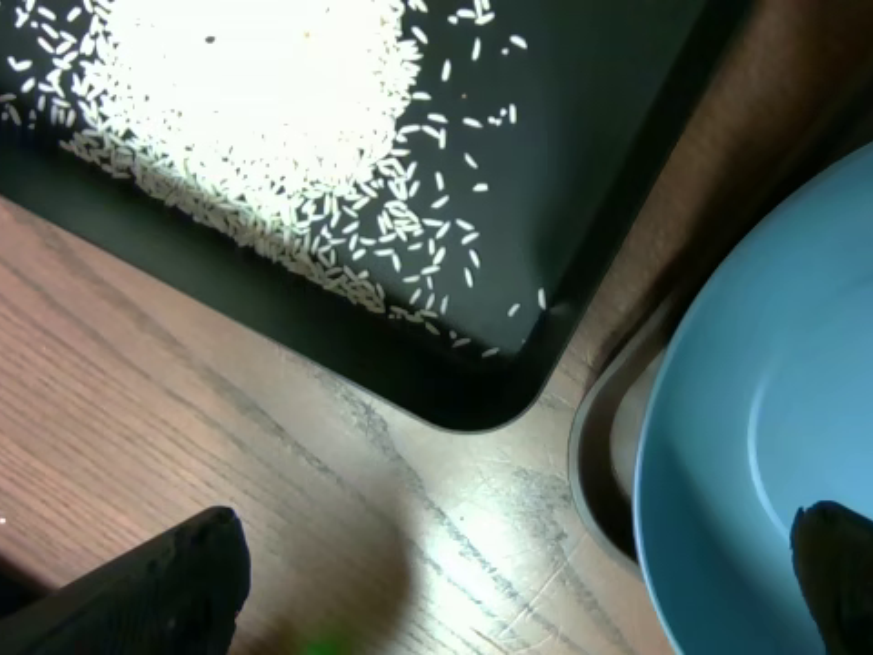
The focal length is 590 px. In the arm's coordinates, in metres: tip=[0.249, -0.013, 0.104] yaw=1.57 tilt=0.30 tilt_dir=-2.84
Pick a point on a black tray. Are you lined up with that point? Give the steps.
Black tray: at (606, 80)
Spot straight below the gripper: (537, 396)
Offset right in the image ≈ 0.018 m
Offset up in the image ≈ 0.095 m
Image right, in the arm's axes = (cos(yaw), sin(yaw)) = (cos(1.57), sin(1.57)) = (0.001, 1.000)
Image up, in the arm's axes = (-sin(yaw), cos(yaw)) = (-1.000, 0.001)
Move = offset right × image right + offset up × image up = 0.018 × (0.001, 1.000) + 0.095 × (-1.000, 0.001) = (-0.095, 0.018) m
Goal = tip + move = (0.249, -0.013) + (-0.095, 0.018) = (0.154, 0.005) m
Length of the move = √((-0.095)² + 0.018²) = 0.097 m
Lined up (within 0.02 m)? 0.097 ≥ 0.02, so no
